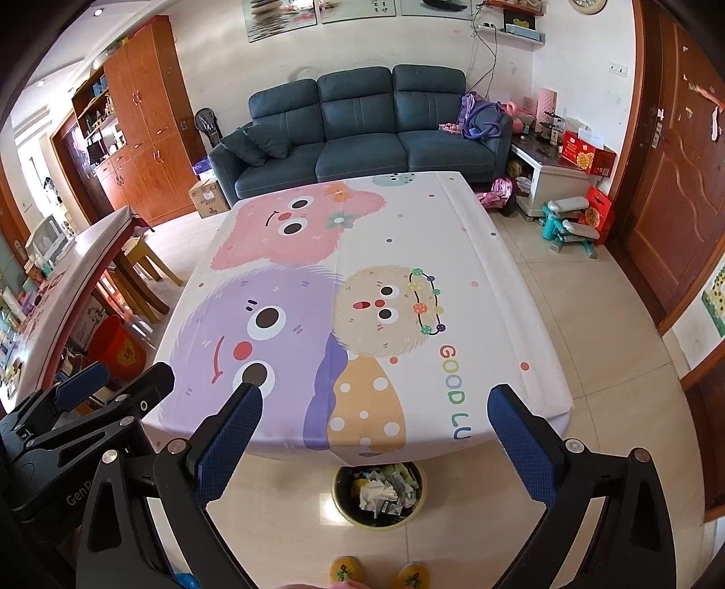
Q1. What depth does the camera see the spot at 413,75 at?
1. 36 feet
2. 10 feet
3. 5 feet
4. 19 feet
A1. 3

Q2. What's the camera's distance to the spot at 492,379? A rough figure will do.
A2. 1 foot

Q3. Camera distance of the spot at 174,299?
1. 8 feet
2. 5 feet
A3. 2

Q4. Work out whether the spot at 544,124 or the spot at 189,226 is the more distant one.
1. the spot at 544,124
2. the spot at 189,226
A4. 2

Q5. Would the spot at 313,157 be more than 3 feet from the camera in this shot?
1. Yes
2. No
A5. 1

Q6. what depth is the spot at 375,374 at
A rough figure will do.
A6. 1 foot

Q7. how far between the spot at 544,124 and the spot at 174,299
1. 43 feet
2. 11 feet
3. 21 feet
A7. 2

